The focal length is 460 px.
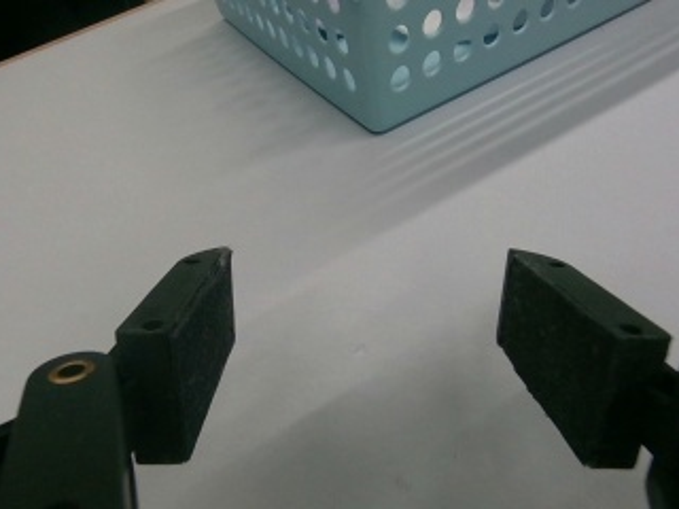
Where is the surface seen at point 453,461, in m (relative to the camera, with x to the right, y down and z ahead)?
(0.027, 0.050, 0.111)

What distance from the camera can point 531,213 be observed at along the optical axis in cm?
15.8

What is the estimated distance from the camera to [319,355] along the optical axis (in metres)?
0.135

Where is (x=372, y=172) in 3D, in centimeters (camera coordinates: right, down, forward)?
(1.3, -3.2, 18.3)

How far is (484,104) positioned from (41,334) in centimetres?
19.5

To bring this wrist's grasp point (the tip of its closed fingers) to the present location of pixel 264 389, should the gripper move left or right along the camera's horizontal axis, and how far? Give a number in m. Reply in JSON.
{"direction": "left", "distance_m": 0.027}

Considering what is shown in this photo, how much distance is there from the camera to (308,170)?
0.190 metres

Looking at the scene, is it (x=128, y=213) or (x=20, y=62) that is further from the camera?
(x=20, y=62)

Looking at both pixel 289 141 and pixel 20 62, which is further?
pixel 20 62

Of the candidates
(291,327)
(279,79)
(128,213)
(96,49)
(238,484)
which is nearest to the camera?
(238,484)

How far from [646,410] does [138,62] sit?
0.310 m

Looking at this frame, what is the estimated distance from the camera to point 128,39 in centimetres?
31.1

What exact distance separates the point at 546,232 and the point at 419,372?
0.213 ft

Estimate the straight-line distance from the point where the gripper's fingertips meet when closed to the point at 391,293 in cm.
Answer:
3.3

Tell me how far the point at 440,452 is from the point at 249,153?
0.145 meters

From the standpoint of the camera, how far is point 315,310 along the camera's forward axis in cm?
14.5

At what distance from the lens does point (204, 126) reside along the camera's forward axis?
8.81 inches

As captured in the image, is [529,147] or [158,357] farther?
[529,147]

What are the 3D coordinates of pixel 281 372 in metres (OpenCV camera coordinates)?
(-0.017, 0.034, 0.133)

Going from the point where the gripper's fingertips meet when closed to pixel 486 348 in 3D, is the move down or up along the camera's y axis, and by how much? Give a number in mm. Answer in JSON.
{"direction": "down", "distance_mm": 19}

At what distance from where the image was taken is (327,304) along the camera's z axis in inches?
5.74

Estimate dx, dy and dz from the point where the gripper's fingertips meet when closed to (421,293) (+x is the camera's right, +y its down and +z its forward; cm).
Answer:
(2.0, 0.5, 2.9)

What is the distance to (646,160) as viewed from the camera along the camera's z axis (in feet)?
0.544

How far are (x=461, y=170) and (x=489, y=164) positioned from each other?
0.011 metres

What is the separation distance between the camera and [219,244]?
170 mm

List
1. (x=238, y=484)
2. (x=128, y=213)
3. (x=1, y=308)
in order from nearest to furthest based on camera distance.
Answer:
(x=238, y=484) → (x=1, y=308) → (x=128, y=213)

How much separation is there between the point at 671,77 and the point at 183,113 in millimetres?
221
